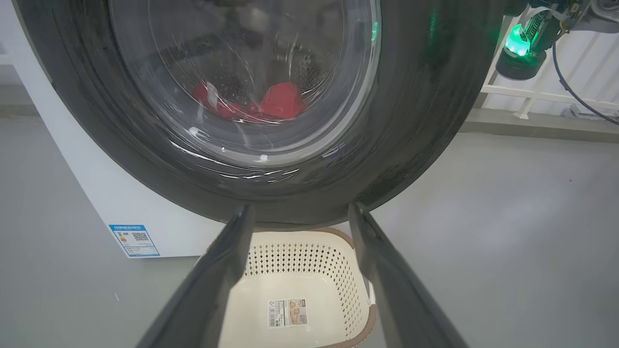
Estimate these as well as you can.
[request] How much more depth does the spot at (x=567, y=111) have than the spot at (x=518, y=195)? Roughly is fine.
[reply] 62 cm
[request] Depth to the spot at (x=326, y=261), please. Roughly is fine.
[reply] 55 cm
[request] Estimate the camera's range to the spot at (x=502, y=182). Roughly is fine.
[reply] 101 cm
